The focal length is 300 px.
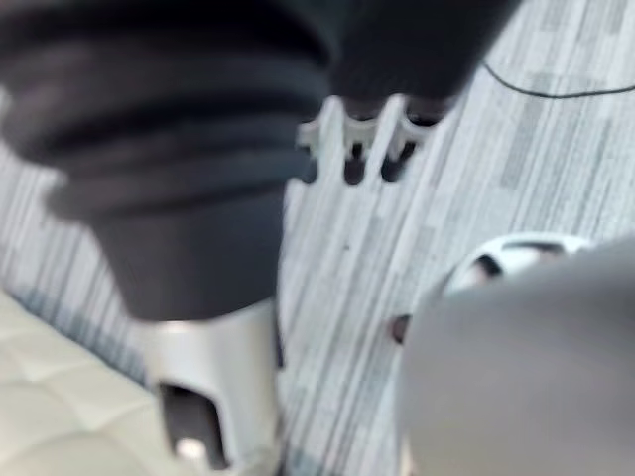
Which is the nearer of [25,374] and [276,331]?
[276,331]

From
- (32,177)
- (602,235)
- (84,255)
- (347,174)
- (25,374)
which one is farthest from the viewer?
(32,177)

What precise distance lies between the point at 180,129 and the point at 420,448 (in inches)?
6.09

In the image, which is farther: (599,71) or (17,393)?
(17,393)

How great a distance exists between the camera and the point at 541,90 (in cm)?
51.2

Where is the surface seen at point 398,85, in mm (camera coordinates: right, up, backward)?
(23, 42, -76)

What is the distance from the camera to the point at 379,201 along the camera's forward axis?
589mm

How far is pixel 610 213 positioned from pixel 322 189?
1.564ft

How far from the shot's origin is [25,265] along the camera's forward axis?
41.58 inches

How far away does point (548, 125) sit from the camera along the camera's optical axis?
0.499 metres

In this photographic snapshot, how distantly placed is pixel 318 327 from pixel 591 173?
0.523 meters

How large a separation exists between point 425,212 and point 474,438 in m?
0.493

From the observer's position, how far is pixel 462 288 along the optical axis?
16.1cm

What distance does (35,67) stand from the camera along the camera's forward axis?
3.6 centimetres

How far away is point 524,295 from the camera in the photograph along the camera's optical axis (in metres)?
0.075

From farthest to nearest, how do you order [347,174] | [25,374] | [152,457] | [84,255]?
1. [84,255]
2. [25,374]
3. [152,457]
4. [347,174]

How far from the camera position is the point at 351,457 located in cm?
53.2

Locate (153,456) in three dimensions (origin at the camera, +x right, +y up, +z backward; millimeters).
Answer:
(-286, -381, -546)

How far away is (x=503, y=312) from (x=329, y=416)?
54.0 cm

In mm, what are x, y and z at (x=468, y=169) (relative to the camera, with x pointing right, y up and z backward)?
(286, 144, -534)

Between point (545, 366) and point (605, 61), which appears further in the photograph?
point (605, 61)

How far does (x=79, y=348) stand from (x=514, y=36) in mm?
1273

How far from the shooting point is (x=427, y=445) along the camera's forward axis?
0.128 metres
